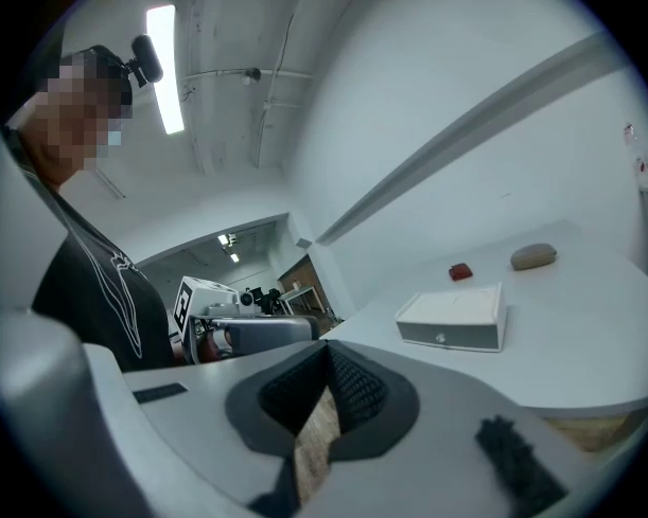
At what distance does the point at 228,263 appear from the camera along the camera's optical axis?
16.854 ft

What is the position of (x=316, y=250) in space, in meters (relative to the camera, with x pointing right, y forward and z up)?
(-0.113, 2.418, 0.129)

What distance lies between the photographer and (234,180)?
85.57 inches

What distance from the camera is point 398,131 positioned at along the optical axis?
839 mm

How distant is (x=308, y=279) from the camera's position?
3.637 m

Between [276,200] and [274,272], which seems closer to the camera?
[276,200]

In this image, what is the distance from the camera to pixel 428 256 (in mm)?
1141

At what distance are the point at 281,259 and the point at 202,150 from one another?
11.360 ft

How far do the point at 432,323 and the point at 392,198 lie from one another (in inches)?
47.29

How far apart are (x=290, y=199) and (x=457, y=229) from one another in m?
2.273

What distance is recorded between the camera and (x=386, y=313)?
1.968ft

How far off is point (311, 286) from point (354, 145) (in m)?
2.972

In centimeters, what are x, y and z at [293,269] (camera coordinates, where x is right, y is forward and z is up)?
(-82.4, 424.3, -28.5)

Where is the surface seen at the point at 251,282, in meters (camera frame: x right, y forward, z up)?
(-2.522, 5.317, -0.814)

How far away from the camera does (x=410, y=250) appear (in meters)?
1.266

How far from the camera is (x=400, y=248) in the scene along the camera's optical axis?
4.453 feet

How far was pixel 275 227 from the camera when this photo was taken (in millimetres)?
4157

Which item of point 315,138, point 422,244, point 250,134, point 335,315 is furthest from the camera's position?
point 335,315

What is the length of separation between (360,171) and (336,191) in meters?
0.392

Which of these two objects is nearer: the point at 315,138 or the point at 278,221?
the point at 315,138

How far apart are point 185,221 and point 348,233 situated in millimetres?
2267

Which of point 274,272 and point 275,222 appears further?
point 274,272

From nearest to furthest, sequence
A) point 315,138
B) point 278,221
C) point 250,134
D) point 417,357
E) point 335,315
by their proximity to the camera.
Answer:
point 417,357, point 315,138, point 250,134, point 335,315, point 278,221
